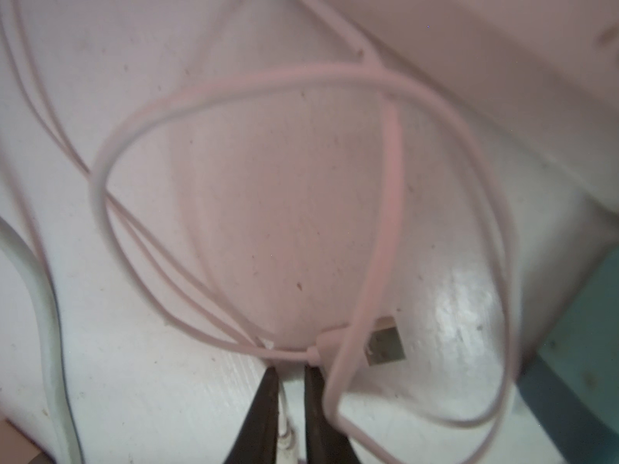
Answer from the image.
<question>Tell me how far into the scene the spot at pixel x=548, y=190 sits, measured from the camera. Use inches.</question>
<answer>2.6 inches</answer>
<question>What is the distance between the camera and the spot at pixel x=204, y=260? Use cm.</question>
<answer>9.2 centimetres</answer>
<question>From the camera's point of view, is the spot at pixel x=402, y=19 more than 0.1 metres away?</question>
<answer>No</answer>
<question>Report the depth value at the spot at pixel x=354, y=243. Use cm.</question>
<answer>8.0 centimetres</answer>
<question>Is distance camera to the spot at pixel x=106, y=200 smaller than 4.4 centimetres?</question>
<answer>No</answer>
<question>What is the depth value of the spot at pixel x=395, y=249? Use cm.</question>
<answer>7.9 centimetres</answer>
